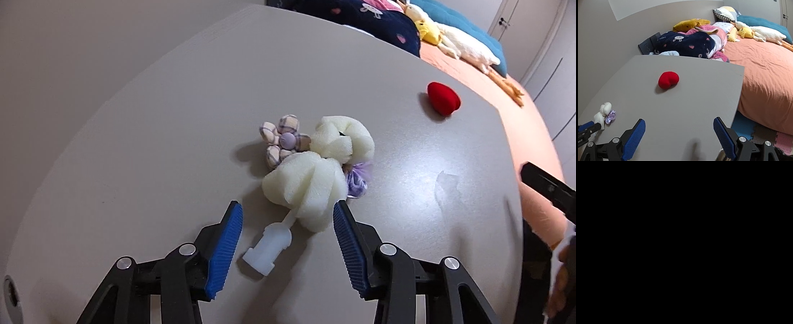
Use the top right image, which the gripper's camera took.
Q: distance from camera to the navy blanket at x=687, y=44 in m? Number only.
A: 0.386
Q: Any idea how wide the red plush heart at x=668, y=79 is in m? Number only.
A: 0.050
